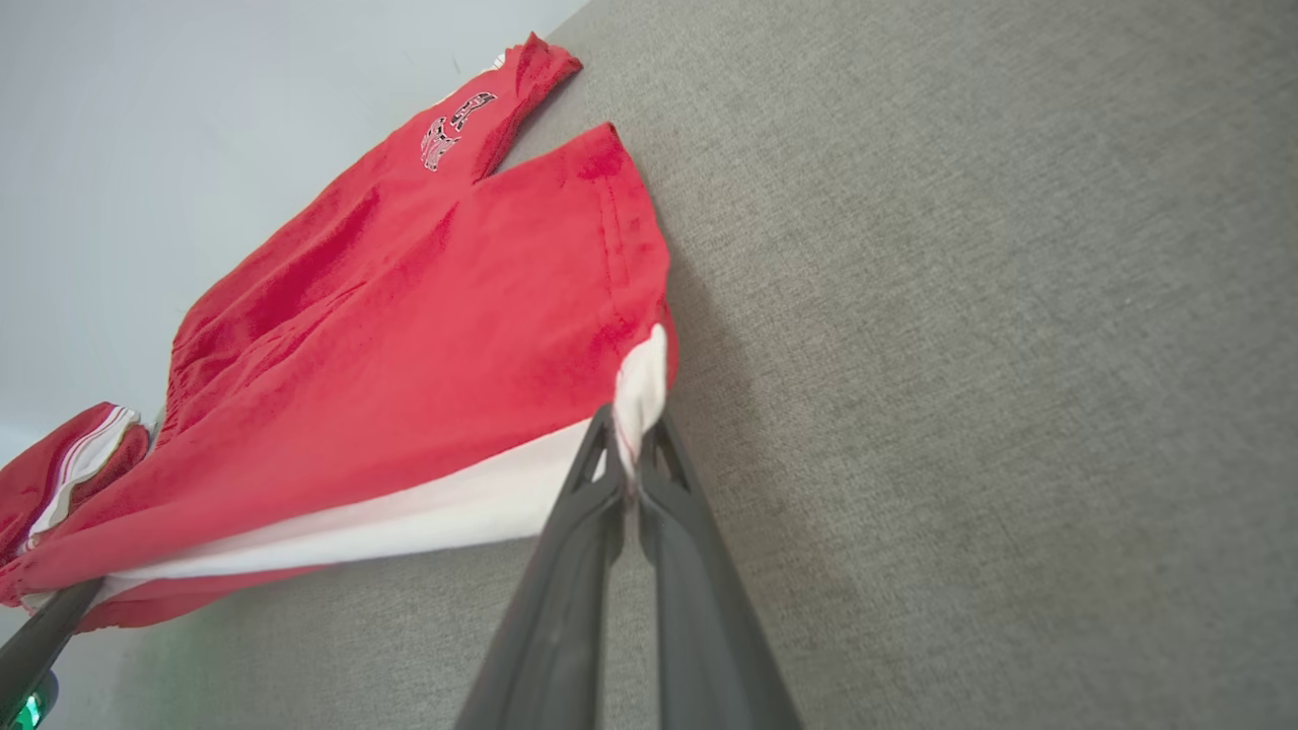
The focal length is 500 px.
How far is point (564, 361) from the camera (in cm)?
16.3
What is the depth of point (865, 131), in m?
0.146
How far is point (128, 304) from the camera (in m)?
0.685
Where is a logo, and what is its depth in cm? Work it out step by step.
Pixel: (450, 127)
Edges: (423, 160), (479, 92)
Apparent span = √((479 - 423)² + (160 - 92)²) = 88 px
Physical span ≈ 5.1 cm
Depth = focal length · physical span / apparent span = 500 · 5.1 / 88 = 29.0 cm
